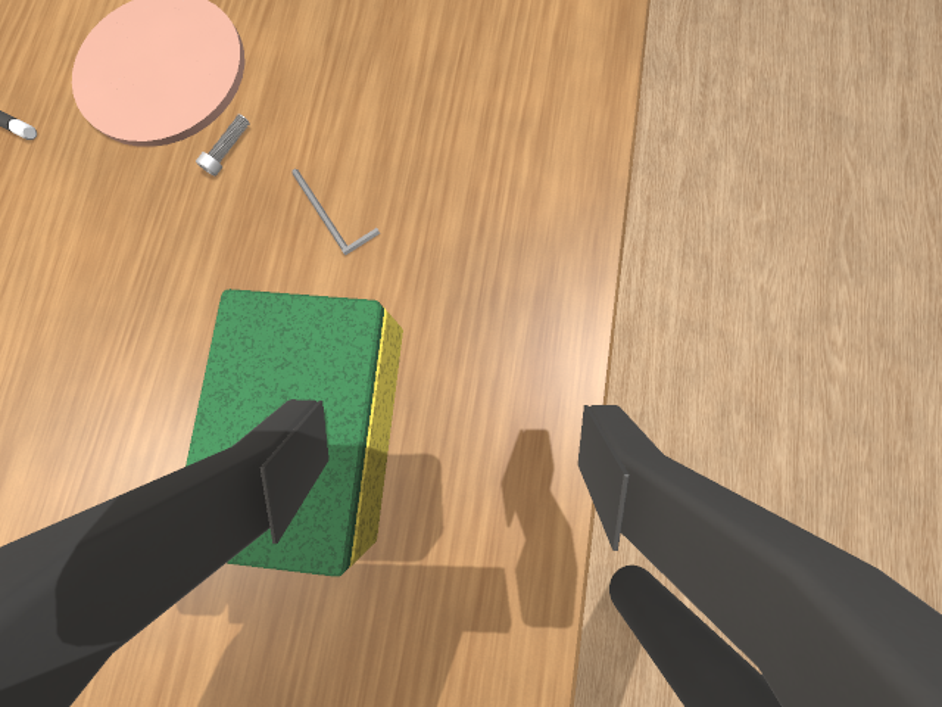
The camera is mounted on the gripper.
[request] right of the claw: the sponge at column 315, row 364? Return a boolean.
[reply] False
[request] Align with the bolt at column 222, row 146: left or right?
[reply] left
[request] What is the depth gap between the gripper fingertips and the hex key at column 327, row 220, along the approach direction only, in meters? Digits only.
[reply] 0.086
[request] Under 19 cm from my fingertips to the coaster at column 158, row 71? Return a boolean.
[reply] False
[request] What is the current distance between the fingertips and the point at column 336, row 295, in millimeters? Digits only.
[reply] 95
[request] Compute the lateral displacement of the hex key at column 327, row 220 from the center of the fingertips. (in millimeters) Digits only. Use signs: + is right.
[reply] -60
